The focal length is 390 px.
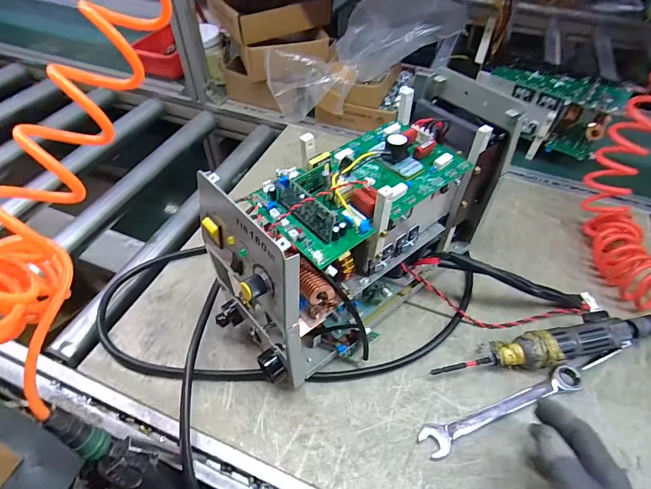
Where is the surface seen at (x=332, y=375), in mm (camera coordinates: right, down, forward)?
(9, 161, 477)

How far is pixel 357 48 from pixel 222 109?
1.085 feet

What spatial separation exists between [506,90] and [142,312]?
72.7cm

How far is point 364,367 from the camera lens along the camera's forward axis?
0.480m

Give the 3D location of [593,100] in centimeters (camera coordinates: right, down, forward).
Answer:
(45.3, -24.3, 65.3)

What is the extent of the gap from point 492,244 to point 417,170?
289mm

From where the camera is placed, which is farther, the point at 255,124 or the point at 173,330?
the point at 255,124

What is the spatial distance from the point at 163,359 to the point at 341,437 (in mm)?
240

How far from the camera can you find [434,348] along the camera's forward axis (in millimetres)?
508

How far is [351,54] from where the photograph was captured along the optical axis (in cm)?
81.5

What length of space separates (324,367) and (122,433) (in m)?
0.241

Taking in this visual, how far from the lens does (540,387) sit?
0.460m

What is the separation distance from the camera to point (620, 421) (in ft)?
1.448

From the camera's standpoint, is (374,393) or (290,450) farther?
(374,393)

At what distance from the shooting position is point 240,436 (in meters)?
0.431

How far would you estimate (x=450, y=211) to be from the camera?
51.1 cm

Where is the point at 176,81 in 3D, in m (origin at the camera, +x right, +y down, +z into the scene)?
(-0.366, -0.400, 0.947)

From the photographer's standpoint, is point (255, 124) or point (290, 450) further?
point (255, 124)

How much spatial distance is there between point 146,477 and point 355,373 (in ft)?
0.806

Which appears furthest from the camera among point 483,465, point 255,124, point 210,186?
point 255,124

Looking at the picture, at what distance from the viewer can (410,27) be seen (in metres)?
0.734

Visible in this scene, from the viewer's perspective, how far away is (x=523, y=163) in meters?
0.776

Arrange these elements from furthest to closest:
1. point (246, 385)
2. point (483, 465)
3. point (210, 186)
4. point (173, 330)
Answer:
point (173, 330) > point (246, 385) > point (483, 465) > point (210, 186)
